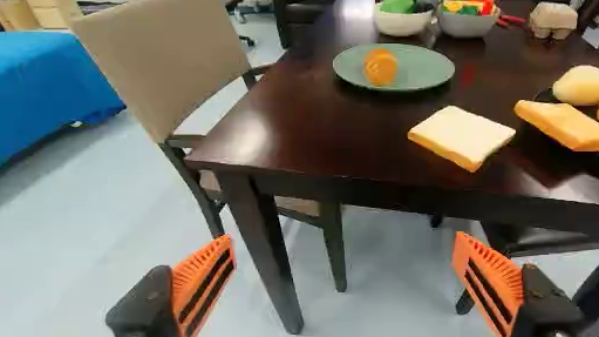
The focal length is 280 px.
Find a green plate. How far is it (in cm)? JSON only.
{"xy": [424, 68], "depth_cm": 59.4}
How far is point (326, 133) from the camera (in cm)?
42.8
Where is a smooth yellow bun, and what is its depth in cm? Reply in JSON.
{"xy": [584, 86], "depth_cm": 44.2}
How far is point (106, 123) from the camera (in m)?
1.922
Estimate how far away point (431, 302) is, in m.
0.959
